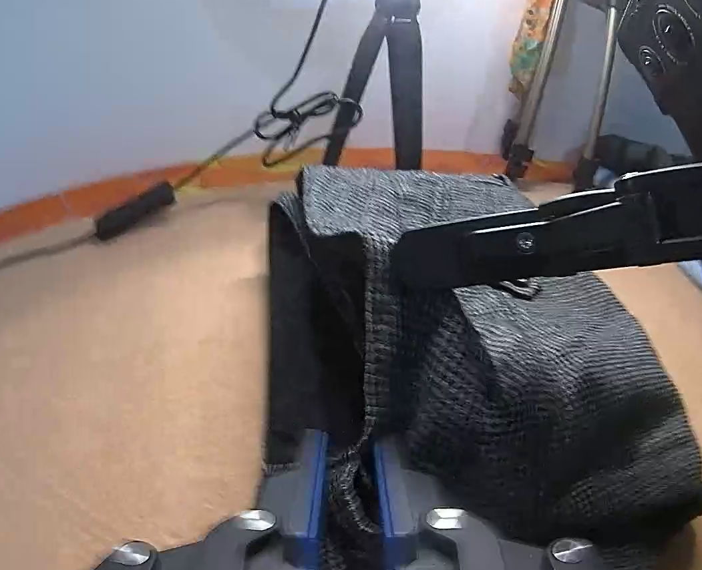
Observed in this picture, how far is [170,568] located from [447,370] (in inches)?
3.72

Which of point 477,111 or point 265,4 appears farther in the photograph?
point 477,111

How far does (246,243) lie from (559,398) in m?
0.224

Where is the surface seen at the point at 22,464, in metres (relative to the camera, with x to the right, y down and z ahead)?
(-0.158, 0.079, 0.136)

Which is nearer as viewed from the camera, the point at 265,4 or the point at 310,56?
the point at 265,4

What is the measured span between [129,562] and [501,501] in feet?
0.359

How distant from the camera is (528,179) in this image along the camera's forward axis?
1.464ft

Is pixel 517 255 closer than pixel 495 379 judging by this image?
Yes

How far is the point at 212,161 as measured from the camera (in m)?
0.391

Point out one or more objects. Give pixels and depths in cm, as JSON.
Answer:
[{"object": "black tripod", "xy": [397, 71], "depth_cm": 26.9}, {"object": "inline switch", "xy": [133, 219], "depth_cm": 28.7}, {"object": "tan bed cover", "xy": [57, 398], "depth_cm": 16.8}]

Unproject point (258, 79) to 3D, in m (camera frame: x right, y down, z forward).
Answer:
(-0.089, -0.204, 0.362)

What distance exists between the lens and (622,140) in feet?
1.443

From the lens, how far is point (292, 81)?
0.366 meters

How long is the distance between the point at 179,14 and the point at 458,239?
358 mm

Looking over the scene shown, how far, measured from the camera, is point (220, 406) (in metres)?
0.176

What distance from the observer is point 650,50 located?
96 mm

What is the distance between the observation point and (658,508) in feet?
0.338

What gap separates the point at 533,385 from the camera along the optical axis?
12.0 centimetres
